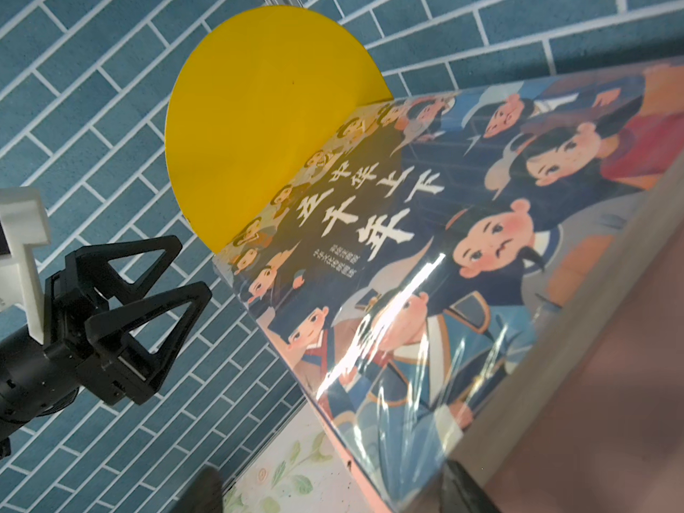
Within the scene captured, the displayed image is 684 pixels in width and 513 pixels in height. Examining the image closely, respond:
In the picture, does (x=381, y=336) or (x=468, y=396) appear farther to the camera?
(x=381, y=336)

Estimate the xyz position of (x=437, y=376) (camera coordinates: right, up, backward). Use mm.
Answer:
(30, -35, -114)

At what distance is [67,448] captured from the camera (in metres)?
0.589

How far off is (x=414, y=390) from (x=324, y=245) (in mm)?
106

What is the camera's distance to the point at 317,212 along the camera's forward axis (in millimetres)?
235

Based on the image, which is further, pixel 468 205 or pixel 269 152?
pixel 269 152

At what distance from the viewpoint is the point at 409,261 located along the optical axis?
158 mm

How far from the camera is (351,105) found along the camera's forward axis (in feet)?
1.037

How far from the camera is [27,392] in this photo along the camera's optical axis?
0.212m

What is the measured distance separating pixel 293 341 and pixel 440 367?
0.074m

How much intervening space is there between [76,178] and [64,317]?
1.238 feet

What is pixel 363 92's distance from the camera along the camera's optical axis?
318 millimetres

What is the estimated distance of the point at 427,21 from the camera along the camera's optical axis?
0.423m

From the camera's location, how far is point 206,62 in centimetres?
26.2

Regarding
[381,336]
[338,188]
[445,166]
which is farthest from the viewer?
[338,188]

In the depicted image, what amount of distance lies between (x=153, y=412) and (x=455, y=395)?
70.2 centimetres

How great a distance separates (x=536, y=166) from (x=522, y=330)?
0.229 ft

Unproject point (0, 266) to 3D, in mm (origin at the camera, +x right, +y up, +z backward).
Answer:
(-188, -5, -191)

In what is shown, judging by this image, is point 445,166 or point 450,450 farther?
point 445,166

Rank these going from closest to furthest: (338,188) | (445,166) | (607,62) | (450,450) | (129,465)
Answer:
1. (450,450)
2. (445,166)
3. (338,188)
4. (607,62)
5. (129,465)

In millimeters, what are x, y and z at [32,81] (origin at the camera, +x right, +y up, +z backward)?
(-402, 211, -465)

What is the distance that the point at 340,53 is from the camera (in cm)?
30.1
